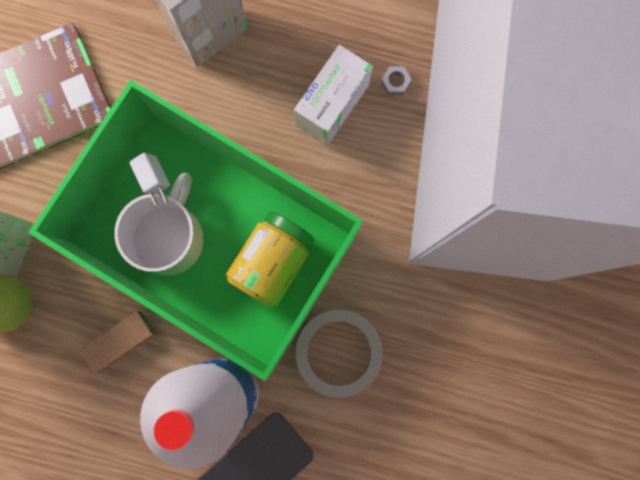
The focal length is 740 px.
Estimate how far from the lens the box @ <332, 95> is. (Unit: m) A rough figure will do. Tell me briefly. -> About 0.86 meters.
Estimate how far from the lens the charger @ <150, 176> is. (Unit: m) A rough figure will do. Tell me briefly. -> About 0.81 meters.
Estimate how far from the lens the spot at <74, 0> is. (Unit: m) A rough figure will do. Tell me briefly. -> About 0.95 meters.
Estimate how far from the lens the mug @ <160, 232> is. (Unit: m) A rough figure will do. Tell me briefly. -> About 0.91 meters.
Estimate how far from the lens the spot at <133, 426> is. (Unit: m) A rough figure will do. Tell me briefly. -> About 0.89 meters.
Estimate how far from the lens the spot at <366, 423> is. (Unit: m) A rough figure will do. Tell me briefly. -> About 0.89 meters.
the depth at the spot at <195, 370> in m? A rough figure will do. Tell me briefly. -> About 0.66 meters.
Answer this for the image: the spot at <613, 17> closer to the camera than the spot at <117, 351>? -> yes
